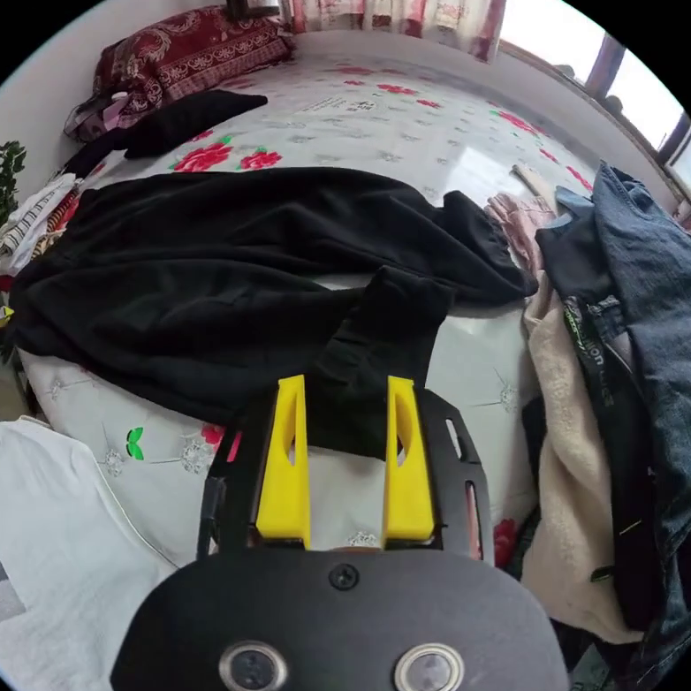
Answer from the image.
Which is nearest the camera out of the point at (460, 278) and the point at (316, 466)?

the point at (316, 466)

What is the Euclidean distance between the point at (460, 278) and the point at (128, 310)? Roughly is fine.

40 centimetres

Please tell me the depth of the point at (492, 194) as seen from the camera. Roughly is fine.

39 centimetres

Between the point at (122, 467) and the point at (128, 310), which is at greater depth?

the point at (128, 310)

